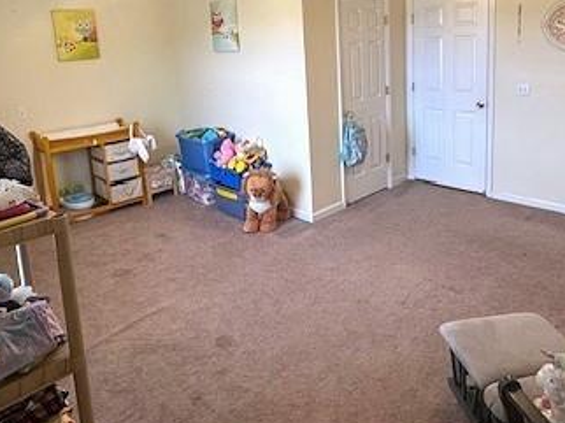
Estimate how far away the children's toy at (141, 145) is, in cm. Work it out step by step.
Edges: (130, 125), (157, 147)
Real size ≈ 33.3 cm
Size in pixels = sqrt((157 - 130)^2 + (147 - 125)^2) = 35 px
Focal length ≈ 560 px
Depth = focal length * real size / size in pixels = 560 * 33.3 / 35 = 532.8 cm
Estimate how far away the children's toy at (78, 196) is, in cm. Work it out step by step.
Edges: (59, 198), (95, 198)
Real size ≈ 35.1 cm
Size in pixels = 95 - 59 = 36 px
Depth = focal length * real size / size in pixels = 560 * 35.1 / 36 = 546.0 cm
